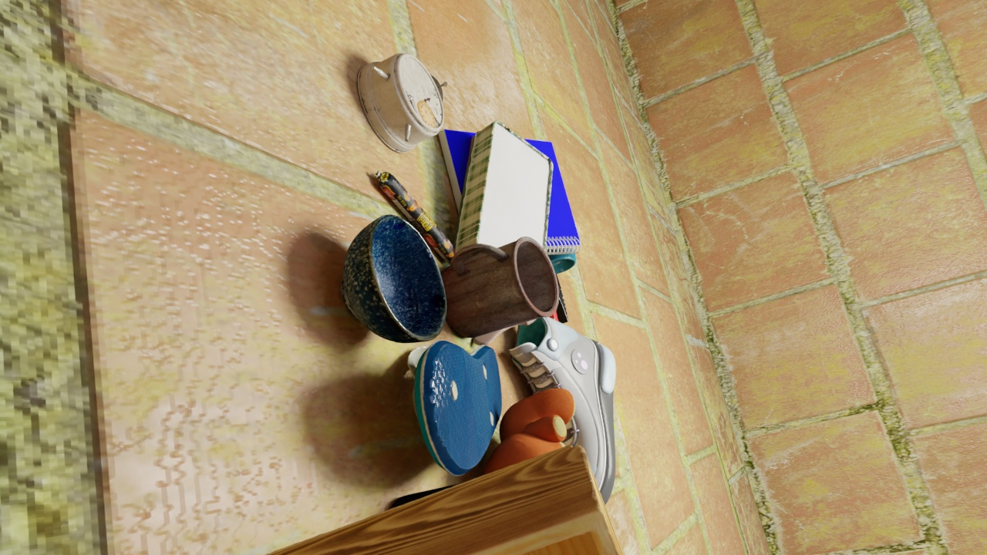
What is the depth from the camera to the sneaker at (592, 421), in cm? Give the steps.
Edges: (518, 327), (615, 475)
Real span across the line of sight ~ 22.2 cm
Apparent span = sqrt((615 - 518)**2 + (475 - 327)**2) = 177 px
Focal length ~ 710 px
Distance from the camera = focal length * real span / apparent span = 710 * 22.2 / 177 = 89.1 cm
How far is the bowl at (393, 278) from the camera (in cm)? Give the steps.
Edges: (393, 214), (394, 342)
Real span across the line of sight ~ 11.1 cm
Apparent span = sqrt((394 - 393)**2 + (342 - 214)**2) = 128 px
Distance from the camera = focal length * real span / apparent span = 710 * 11.1 / 128 = 61.6 cm
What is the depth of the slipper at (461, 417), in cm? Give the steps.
Edges: (444, 340), (462, 475)
Real span across the line of sight ~ 13.0 cm
Apparent span = sqrt((462 - 444)**2 + (475 - 340)**2) = 136 px
Distance from the camera = focal length * real span / apparent span = 710 * 13.0 / 136 = 67.9 cm
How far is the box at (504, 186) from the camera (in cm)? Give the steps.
Edges: (497, 121), (497, 248)
Real span across the line of sight ~ 15.9 cm
Apparent span = 248 - 121 = 127 px
Distance from the camera = focal length * real span / apparent span = 710 * 15.9 / 127 = 88.9 cm
